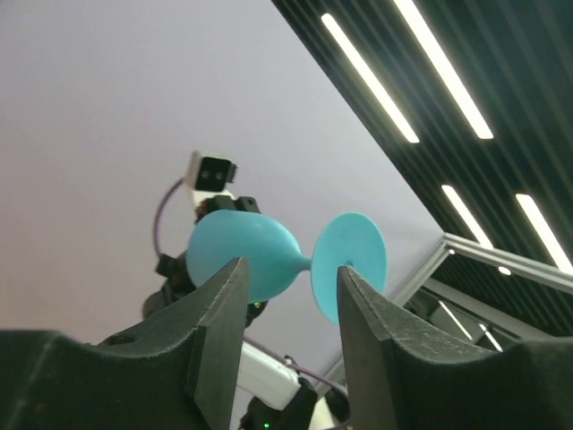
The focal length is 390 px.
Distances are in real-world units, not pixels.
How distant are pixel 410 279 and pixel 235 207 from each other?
71.5 cm

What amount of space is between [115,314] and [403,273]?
0.69 metres

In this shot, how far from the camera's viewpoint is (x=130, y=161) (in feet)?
2.43

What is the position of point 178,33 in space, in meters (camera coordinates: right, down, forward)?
(-0.202, -0.339, 0.724)

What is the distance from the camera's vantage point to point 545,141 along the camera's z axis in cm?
210.8

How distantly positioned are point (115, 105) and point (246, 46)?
277 mm

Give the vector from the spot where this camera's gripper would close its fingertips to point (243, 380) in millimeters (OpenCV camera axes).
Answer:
(-59, 204, 371)

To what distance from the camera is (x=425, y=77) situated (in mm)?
2396

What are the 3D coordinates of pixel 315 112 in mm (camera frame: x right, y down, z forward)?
(63, -222, 839)

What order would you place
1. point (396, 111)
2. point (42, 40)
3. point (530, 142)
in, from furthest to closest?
1. point (396, 111)
2. point (530, 142)
3. point (42, 40)

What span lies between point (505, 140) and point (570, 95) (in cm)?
55.0

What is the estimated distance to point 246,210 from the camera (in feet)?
1.40

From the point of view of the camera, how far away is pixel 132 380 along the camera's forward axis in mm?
48

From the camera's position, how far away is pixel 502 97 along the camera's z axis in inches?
83.07

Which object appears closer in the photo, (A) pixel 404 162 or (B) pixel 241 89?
(B) pixel 241 89

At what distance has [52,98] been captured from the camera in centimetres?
68.1

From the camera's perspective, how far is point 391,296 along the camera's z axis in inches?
39.10

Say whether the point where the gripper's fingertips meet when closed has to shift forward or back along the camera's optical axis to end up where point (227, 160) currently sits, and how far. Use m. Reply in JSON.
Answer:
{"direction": "forward", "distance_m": 0.298}

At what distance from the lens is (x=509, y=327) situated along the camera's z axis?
4086 mm

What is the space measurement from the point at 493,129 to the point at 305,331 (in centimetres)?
193.9

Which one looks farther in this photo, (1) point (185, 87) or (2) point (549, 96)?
(2) point (549, 96)

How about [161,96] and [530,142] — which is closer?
[161,96]

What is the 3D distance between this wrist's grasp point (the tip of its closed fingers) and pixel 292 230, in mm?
725

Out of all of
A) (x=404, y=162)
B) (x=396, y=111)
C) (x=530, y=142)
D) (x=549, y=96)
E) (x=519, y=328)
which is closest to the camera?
(x=549, y=96)

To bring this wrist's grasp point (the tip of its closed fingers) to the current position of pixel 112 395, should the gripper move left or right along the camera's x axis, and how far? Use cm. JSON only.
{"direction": "left", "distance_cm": 2.2}

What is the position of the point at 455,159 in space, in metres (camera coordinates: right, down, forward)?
(1.235, -0.409, 2.804)

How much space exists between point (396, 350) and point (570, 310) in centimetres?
409.5
